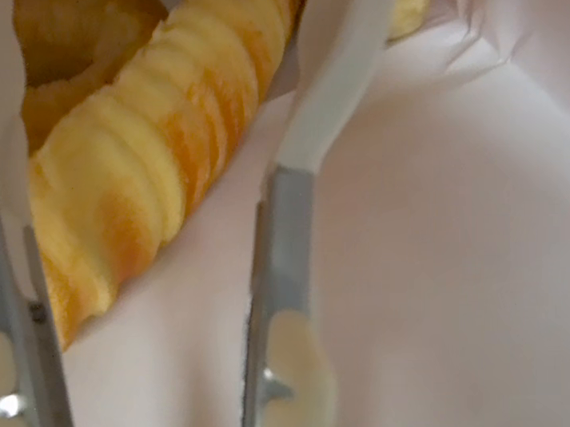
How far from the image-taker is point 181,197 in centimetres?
18.6

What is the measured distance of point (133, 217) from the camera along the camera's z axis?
17.5 cm

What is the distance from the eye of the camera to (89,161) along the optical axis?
0.564 feet

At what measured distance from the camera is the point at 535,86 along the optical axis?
220 millimetres

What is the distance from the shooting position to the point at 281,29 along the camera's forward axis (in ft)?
0.76

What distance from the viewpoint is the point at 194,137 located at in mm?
192

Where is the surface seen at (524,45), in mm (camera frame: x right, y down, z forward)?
(81, -53, 229)

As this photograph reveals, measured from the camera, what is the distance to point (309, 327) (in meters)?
0.07

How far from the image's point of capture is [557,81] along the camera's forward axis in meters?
0.22

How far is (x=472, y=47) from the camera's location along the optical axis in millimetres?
233
